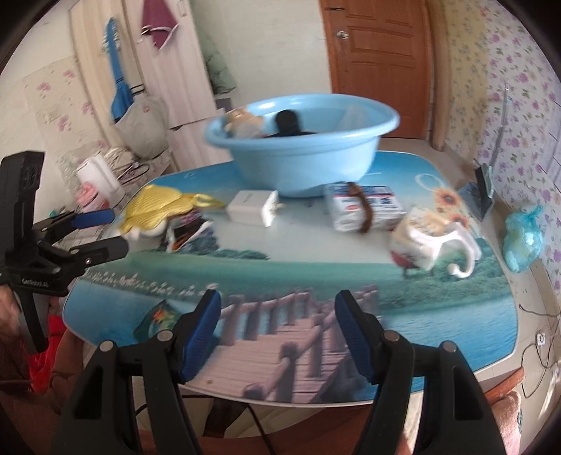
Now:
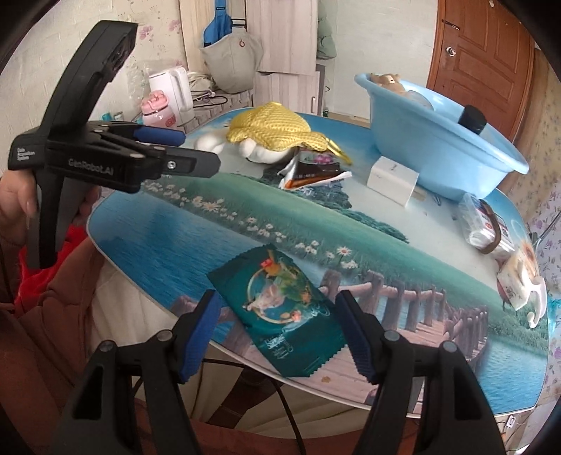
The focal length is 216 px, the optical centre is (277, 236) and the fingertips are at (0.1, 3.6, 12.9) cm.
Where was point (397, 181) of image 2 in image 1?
[250, 210]
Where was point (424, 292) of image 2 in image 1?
[285, 297]
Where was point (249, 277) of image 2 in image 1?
[149, 325]
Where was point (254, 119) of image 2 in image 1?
[133, 209]
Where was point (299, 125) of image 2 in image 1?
[164, 200]
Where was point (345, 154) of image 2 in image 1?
[217, 200]
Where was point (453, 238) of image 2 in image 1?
[325, 233]
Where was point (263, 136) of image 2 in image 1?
[139, 222]
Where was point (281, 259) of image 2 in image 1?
[164, 308]
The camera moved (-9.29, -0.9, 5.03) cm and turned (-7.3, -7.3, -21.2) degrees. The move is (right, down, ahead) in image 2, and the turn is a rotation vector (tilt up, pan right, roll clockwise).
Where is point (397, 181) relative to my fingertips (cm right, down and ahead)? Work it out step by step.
In image 1: (250, 210)
Lens distortion: too large to triangulate
Depth ~ 16.8 cm
Right of the camera ~ 10.8 cm
Down from the camera ~ -4.9 cm
From the fingertips = (right, down, depth) - fingertips = (10.8, -4.9, 16.8) - (0.1, 3.6, 12.9) = (10.7, -8.5, 3.9) cm
Is that point where the fingertips would close? no
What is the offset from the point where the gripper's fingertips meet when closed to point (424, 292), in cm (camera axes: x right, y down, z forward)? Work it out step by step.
In image 1: (285, 297)
Lens distortion: too large to triangulate
Depth ~ 12.5 cm
Right of the camera ~ 10.6 cm
Down from the camera ~ 4.0 cm
From the fingertips = (right, down, depth) - fingertips = (10.6, 4.0, 12.5) - (0.1, 3.6, 12.9) = (10.5, 0.4, -0.4) cm
Is that point where the fingertips would close? no
